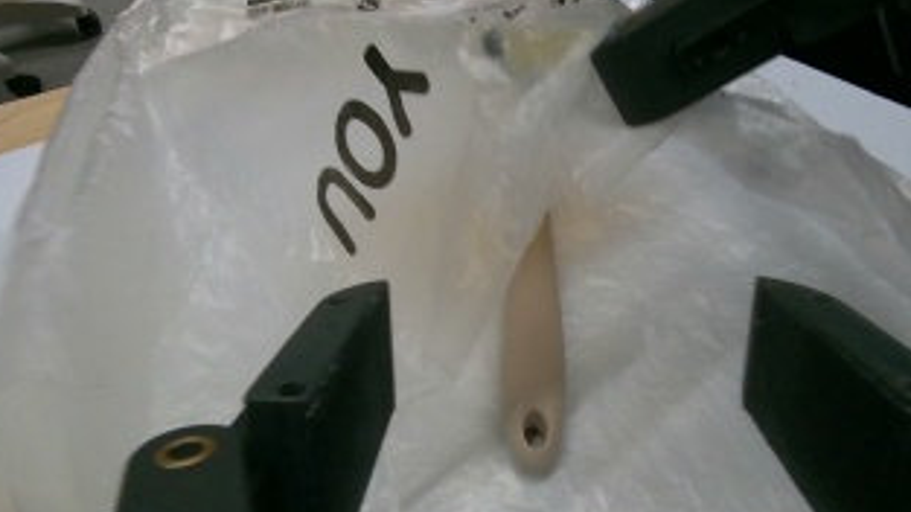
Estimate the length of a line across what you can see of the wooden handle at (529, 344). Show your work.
True span ~ 2.2 cm
Endpoints: (502, 344), (563, 344)
Apparent span = 563 - 502 = 61 px
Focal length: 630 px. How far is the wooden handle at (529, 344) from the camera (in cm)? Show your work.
Depth = focal length * true span / apparent span = 630 * 2.2 / 61 = 22.7 cm
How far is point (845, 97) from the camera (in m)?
0.401
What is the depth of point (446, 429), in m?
0.213
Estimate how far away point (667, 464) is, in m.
0.208
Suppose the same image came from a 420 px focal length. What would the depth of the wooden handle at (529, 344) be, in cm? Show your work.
Depth = focal length * true span / apparent span = 420 * 2.2 / 61 = 15.1 cm
